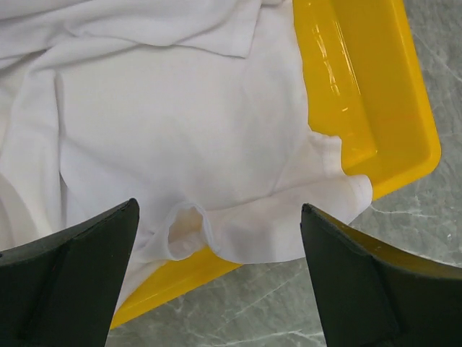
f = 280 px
What left-right shift would put the TCP in line with the white cloth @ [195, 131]? No need to be exact. Answer in a sentence.
=> Laterally, the white cloth lies away from the gripper tips by 3cm left.
whats the distance gripper tips -> the yellow tray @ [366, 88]
No need to be exact. Answer in a sentence.
=> From the fingertips, the distance to the yellow tray comes to 21cm.
find the forward offset of the white cloth from the fingertips along the tool axis
No need to be exact. Answer in a sentence.
=> In the gripper's forward direction, the gap from the tips to the white cloth measures 11cm.
